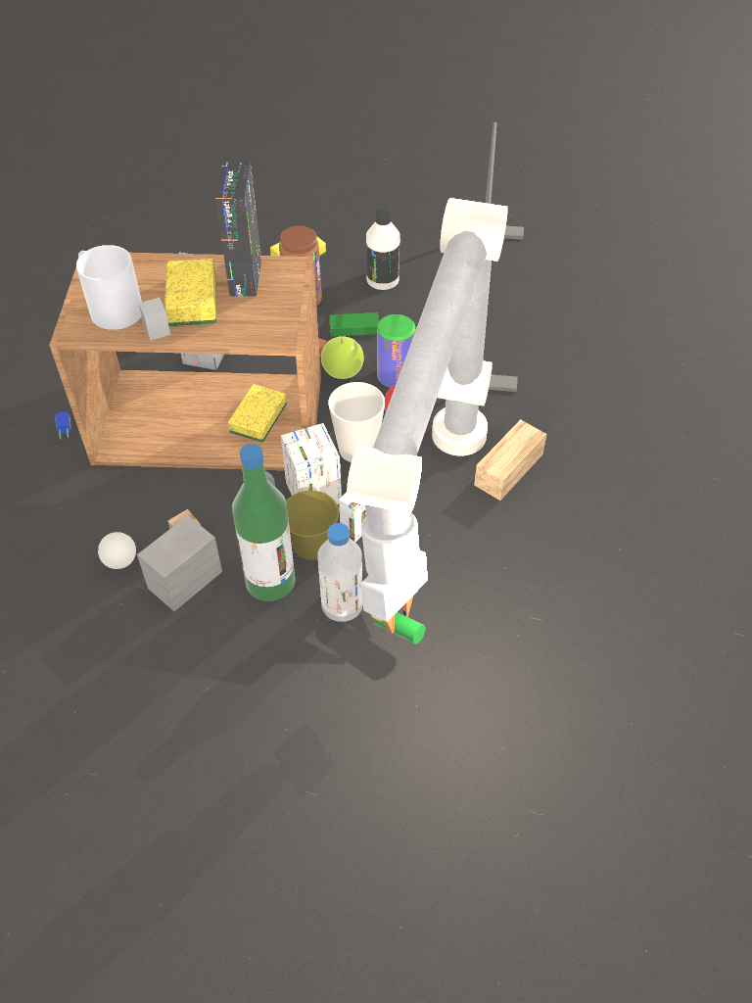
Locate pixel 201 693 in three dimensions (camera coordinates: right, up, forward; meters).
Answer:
(-0.248, -0.273, 1.436)

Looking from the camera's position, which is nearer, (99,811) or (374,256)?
(99,811)

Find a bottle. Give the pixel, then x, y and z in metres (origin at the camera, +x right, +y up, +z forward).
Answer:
[340,575], at (-0.050, -0.103, 1.412)

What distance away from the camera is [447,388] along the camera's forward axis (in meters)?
1.604

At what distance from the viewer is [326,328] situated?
190.5cm

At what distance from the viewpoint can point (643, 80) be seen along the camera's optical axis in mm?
2446

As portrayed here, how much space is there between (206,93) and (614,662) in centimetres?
170.9

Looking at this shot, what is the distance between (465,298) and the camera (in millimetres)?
1291

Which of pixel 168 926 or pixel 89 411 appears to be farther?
pixel 89 411

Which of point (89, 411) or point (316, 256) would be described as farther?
point (316, 256)

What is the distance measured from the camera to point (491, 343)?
1.880 meters

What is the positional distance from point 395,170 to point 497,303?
18.77 inches

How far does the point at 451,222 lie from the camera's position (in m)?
1.314

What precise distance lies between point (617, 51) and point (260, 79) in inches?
35.16

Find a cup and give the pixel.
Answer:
(355,408)

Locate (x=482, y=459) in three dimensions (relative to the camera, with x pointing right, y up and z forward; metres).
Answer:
(0.172, 0.067, 1.636)

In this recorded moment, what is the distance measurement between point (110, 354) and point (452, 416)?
607 mm

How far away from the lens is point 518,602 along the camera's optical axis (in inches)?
60.19

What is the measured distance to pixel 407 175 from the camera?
7.240 ft
